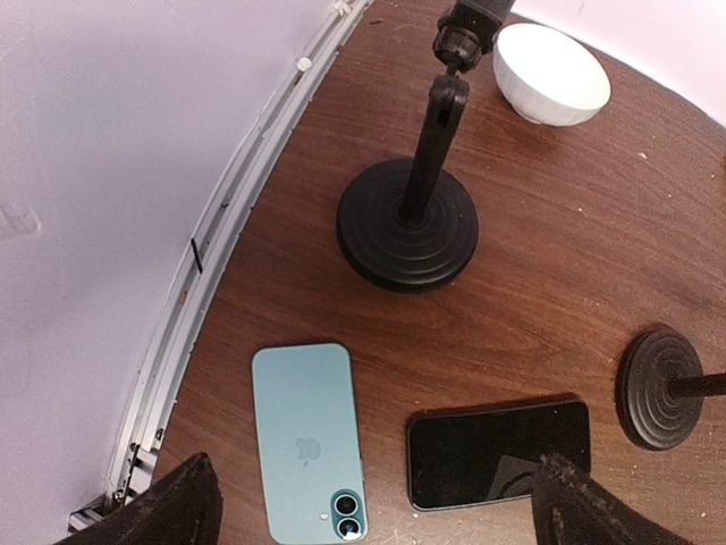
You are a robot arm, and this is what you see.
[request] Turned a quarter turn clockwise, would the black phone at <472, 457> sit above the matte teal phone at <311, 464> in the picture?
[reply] No.
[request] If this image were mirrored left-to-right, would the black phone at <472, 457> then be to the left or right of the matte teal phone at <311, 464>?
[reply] Left.
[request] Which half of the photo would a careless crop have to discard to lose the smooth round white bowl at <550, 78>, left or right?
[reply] Right.
